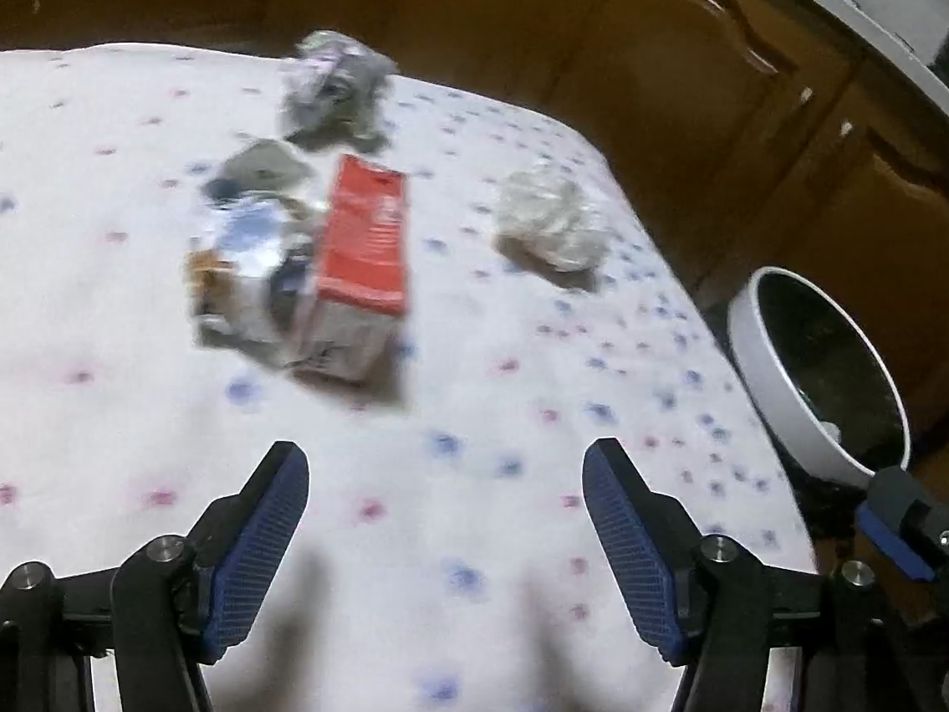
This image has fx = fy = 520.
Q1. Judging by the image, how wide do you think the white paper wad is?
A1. 4.5 centimetres

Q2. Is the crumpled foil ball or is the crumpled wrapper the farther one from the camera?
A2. The crumpled foil ball

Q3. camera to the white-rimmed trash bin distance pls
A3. 40.4 centimetres

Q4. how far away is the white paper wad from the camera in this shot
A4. 26.8 centimetres

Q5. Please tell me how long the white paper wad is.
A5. 7.0 centimetres

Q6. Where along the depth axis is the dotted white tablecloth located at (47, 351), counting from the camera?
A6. 15.7 centimetres

